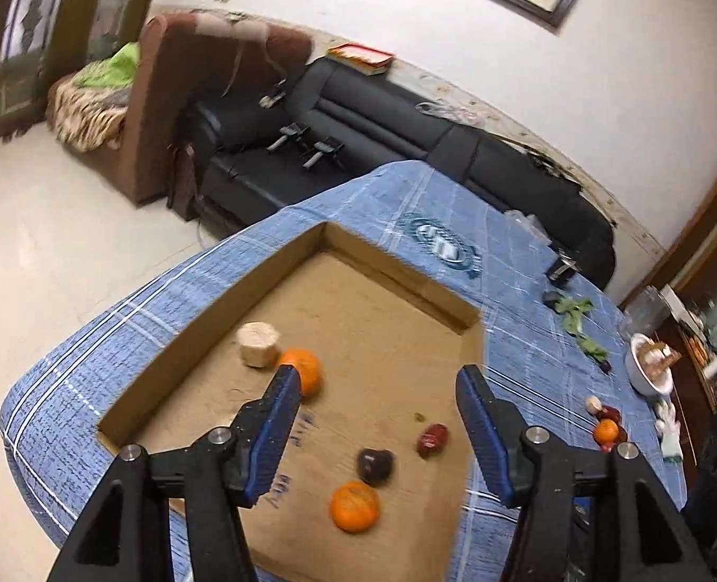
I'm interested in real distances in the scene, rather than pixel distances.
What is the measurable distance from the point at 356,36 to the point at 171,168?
120.6cm

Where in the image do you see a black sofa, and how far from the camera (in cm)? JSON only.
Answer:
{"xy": [380, 142], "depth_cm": 137.0}

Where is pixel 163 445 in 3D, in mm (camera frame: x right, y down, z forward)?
(-123, 95, 158)

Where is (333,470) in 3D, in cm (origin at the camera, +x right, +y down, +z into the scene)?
(-1.8, 11.9, 19.2)

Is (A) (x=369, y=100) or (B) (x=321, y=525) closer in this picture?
(B) (x=321, y=525)

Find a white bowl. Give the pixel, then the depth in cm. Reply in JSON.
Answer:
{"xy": [643, 368], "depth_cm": 44.3}

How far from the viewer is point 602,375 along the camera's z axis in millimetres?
435

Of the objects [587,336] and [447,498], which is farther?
[587,336]

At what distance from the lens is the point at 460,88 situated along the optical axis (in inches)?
53.16

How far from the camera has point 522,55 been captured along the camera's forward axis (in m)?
1.126

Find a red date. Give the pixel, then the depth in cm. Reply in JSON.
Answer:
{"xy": [433, 439], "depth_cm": 22.1}

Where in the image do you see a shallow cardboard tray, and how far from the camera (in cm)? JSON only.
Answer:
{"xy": [137, 387], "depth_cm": 14.9}

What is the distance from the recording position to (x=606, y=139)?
1.137 meters

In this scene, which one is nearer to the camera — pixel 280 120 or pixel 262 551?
pixel 262 551

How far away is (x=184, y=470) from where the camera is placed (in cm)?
6.6

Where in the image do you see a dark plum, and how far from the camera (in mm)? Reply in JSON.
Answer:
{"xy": [375, 465], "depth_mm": 188}

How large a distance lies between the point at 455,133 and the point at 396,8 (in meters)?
0.847

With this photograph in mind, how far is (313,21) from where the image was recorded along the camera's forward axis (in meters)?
1.417

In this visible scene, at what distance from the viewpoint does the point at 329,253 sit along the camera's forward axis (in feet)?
1.189

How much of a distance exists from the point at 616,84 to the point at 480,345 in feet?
5.602

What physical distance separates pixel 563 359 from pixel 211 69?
156.4cm

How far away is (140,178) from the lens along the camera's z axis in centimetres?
118.7
